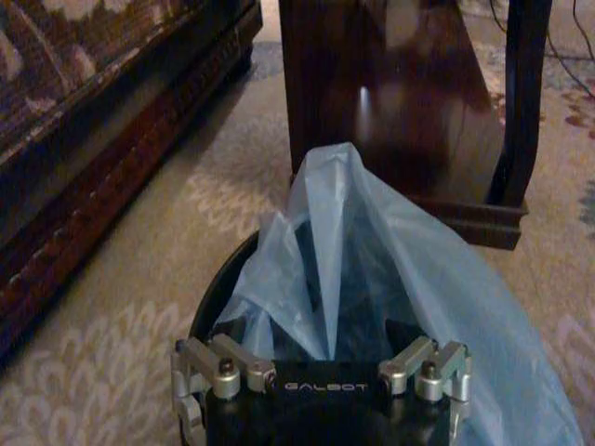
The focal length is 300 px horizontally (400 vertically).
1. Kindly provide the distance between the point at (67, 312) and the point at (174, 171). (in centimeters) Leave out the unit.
36.0
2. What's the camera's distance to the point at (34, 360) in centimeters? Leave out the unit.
51.5
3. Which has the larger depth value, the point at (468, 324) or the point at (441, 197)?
point at (441, 197)
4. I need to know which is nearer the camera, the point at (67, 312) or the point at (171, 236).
point at (67, 312)
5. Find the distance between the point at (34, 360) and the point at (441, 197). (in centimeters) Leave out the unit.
75.7
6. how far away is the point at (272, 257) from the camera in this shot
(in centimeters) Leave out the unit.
22.3
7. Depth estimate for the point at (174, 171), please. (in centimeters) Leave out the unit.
82.3
